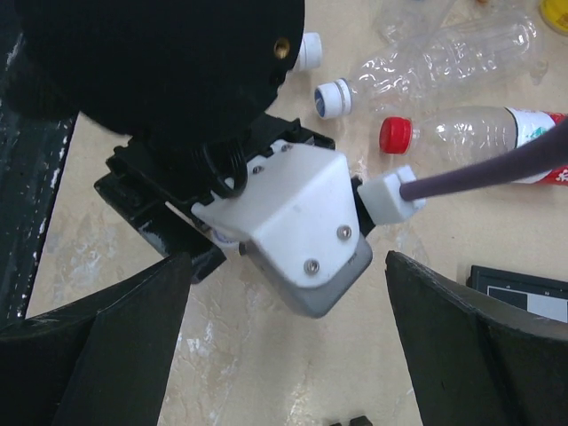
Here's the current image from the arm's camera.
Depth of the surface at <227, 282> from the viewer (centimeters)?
The depth is 29.9 centimeters.

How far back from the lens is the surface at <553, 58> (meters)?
Estimated at 0.374 meters.

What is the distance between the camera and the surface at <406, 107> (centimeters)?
Approximately 31.0 centimeters.

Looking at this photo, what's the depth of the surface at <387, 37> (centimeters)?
36.3 centimeters from the camera.

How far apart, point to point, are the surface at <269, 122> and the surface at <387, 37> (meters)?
That's roughly 0.252 meters.

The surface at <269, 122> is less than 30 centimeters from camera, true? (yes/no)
yes

